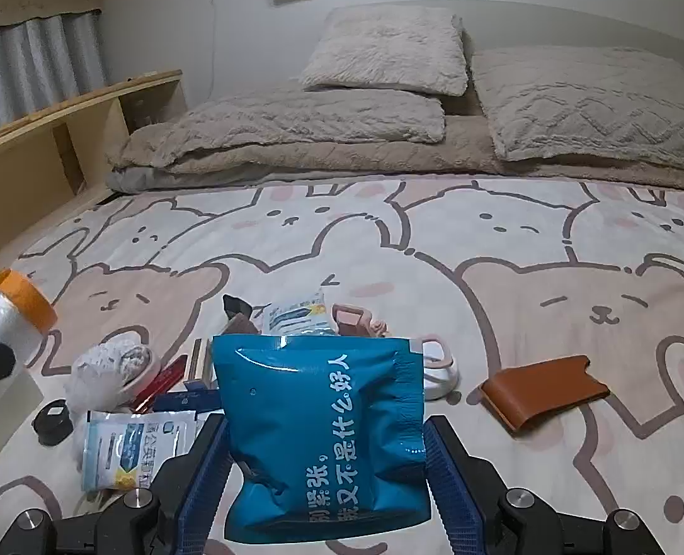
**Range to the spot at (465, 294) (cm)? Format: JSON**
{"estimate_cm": 38.7}

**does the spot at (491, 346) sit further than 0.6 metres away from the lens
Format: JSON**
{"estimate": false}

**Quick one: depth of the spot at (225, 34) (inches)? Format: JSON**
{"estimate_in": 42.4}

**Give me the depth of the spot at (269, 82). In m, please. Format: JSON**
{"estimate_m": 1.152}

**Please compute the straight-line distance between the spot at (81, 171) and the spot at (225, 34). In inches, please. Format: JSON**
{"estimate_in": 25.7}

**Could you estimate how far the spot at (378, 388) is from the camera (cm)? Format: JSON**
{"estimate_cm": 10.6}

